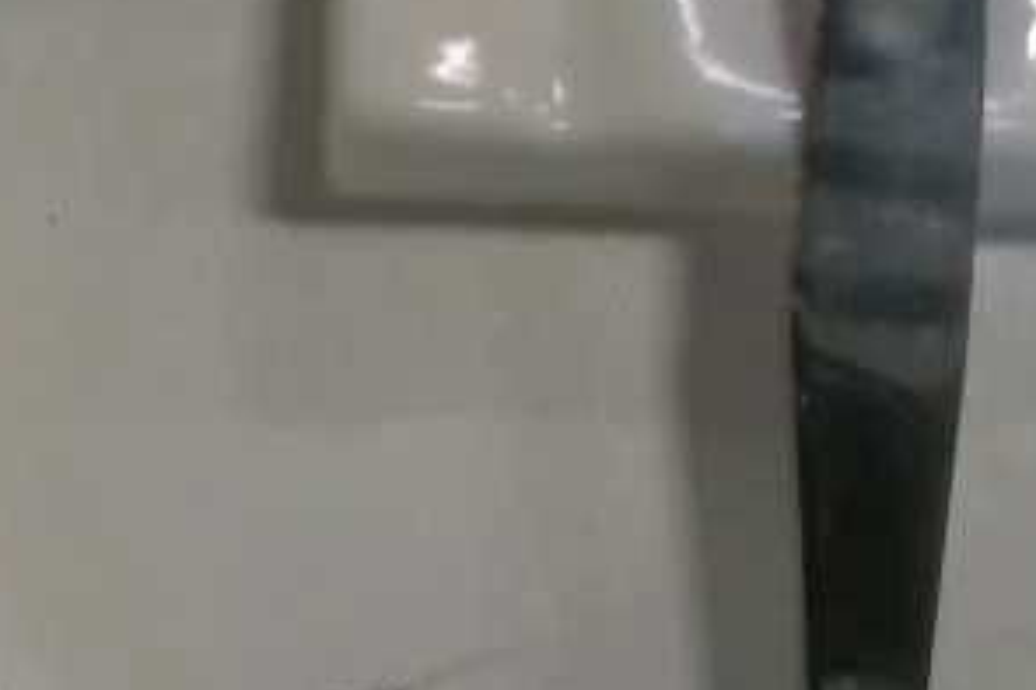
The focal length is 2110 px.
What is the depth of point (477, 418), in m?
0.210
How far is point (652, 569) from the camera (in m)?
0.209
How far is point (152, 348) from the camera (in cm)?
20.7
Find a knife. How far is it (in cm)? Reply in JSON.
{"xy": [897, 82], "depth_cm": 19.9}
